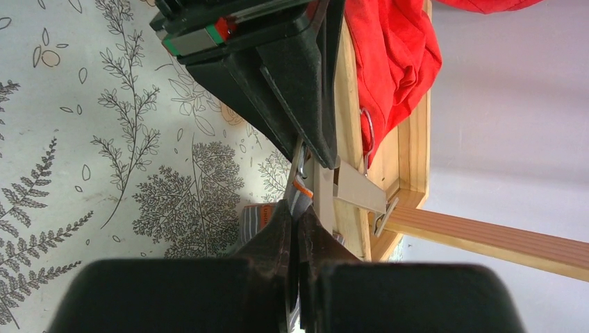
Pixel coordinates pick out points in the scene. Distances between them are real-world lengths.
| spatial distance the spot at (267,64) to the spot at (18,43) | 12 cm |
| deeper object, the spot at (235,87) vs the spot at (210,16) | the spot at (235,87) |
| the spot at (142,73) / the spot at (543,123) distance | 50 cm |
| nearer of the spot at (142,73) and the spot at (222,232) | the spot at (142,73) |
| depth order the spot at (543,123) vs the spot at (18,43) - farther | the spot at (543,123) |
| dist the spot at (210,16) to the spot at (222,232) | 18 cm |
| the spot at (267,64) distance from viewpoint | 11 cm |
